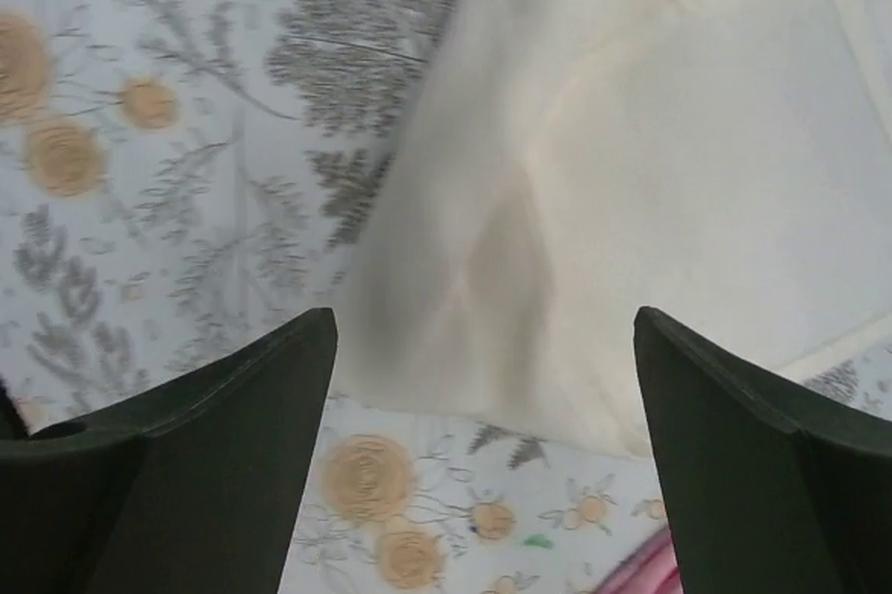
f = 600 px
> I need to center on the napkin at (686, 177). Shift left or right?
right
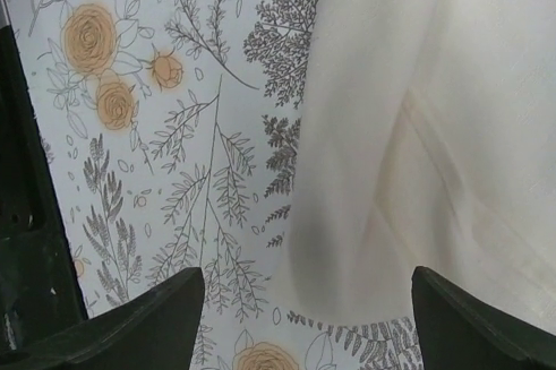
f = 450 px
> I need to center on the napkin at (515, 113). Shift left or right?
right
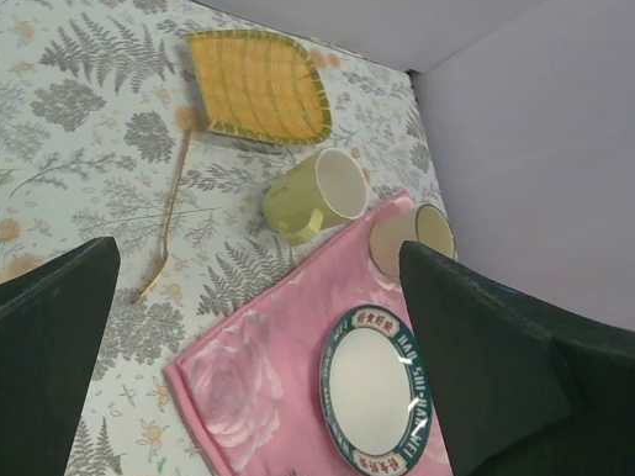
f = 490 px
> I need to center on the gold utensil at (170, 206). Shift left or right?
left
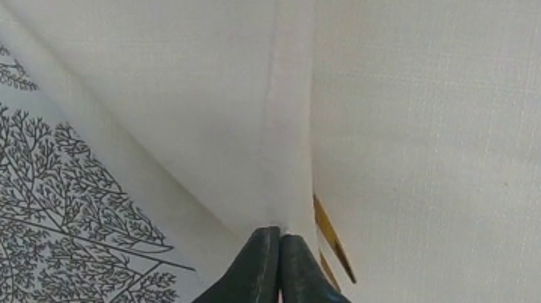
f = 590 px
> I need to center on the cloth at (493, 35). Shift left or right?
right
